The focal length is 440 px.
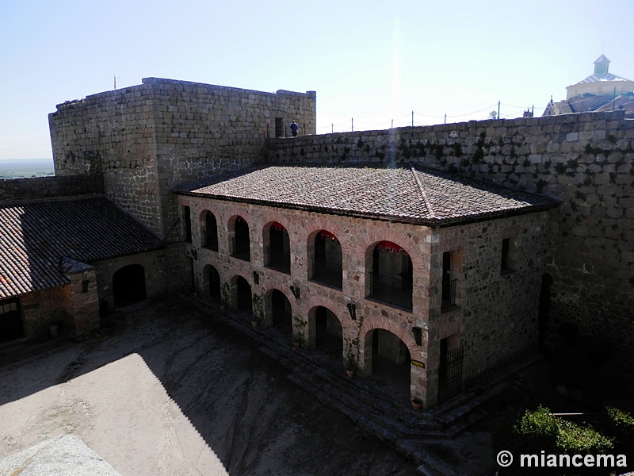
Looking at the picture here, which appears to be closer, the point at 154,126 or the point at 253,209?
the point at 253,209

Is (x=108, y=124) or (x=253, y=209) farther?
(x=108, y=124)

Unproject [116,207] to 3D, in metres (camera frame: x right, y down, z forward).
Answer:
(-9.77, -1.48, 21.39)

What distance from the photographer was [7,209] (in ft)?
60.0

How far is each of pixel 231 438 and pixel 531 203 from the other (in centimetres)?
1004

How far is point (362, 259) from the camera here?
11594 mm

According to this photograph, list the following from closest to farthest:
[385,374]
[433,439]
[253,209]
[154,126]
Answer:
[433,439] → [385,374] → [253,209] → [154,126]

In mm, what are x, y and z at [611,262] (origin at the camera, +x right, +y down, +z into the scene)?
(8141, 668, 12164)

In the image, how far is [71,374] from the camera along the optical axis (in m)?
13.8

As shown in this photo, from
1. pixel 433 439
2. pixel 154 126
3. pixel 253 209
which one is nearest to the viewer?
pixel 433 439

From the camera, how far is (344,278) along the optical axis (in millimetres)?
12273

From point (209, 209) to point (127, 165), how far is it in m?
5.59

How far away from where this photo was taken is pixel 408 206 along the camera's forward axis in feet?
34.6

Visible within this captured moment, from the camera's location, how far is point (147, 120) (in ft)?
62.1

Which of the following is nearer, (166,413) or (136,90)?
(166,413)

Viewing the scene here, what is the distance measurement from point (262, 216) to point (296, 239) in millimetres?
1916

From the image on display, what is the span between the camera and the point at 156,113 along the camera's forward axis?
737 inches

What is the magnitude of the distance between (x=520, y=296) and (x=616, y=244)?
2826 mm

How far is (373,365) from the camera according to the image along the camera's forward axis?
520 inches

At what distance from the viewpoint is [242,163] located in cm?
2223

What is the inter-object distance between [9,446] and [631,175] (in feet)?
55.5

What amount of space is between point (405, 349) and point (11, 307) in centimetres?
1370

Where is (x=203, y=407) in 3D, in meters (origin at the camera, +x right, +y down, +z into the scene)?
(-3.13, 4.66, 12.12)
